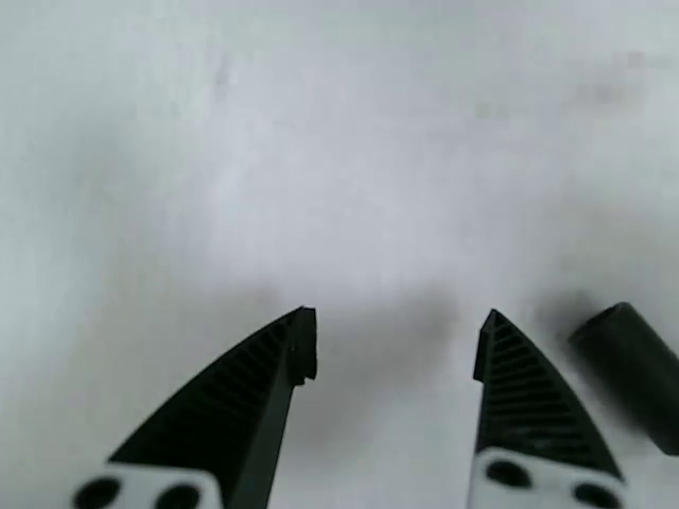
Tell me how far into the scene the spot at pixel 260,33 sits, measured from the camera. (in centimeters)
16.9
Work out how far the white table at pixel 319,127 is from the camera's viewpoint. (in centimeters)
15.9
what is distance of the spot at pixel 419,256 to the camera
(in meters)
0.145
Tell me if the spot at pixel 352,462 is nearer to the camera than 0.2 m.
Yep.
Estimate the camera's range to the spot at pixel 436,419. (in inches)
5.3
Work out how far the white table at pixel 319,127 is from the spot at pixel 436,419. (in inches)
3.8
